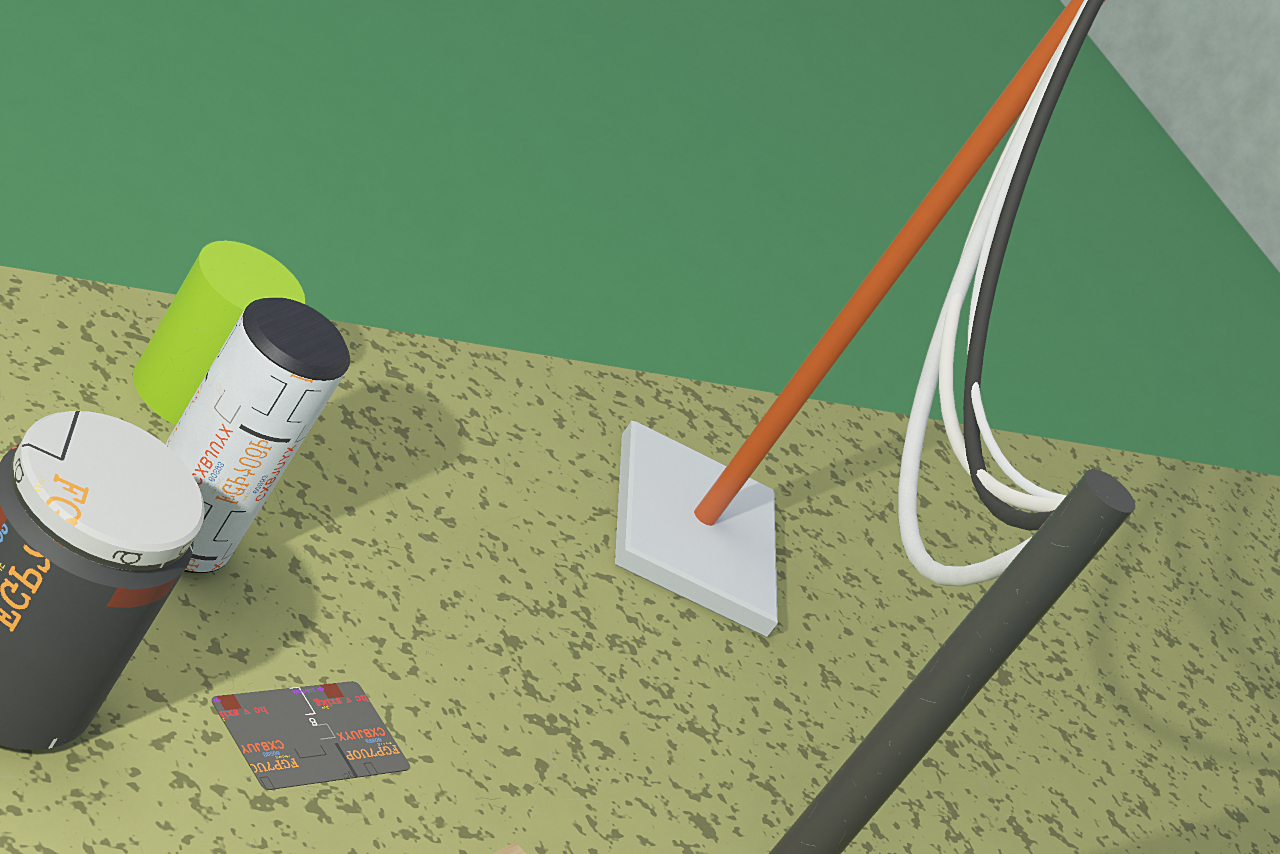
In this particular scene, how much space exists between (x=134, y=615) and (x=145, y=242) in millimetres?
1581

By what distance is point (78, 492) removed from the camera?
1081 millimetres

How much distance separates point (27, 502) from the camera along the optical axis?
3.527 ft

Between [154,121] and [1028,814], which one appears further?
[154,121]

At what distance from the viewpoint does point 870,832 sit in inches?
55.66

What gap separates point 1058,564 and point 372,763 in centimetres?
34.4

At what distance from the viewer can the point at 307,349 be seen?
1220mm

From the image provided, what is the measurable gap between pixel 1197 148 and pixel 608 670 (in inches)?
123.44

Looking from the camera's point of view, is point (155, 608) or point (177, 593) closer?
point (155, 608)

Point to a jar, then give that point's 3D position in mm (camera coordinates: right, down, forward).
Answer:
(83, 565), at (-218, 54, 1076)

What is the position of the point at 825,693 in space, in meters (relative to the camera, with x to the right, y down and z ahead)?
(0.101, 0.144, 1.487)

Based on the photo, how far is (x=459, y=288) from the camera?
2.882 meters

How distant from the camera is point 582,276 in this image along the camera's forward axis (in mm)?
3041

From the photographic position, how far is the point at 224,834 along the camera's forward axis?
45.88 inches

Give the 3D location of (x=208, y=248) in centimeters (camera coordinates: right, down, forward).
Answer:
(-21.1, -8.7, 134.5)

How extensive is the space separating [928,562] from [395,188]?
1.835 metres

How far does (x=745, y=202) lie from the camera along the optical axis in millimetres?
3397

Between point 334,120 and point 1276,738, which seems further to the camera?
point 334,120
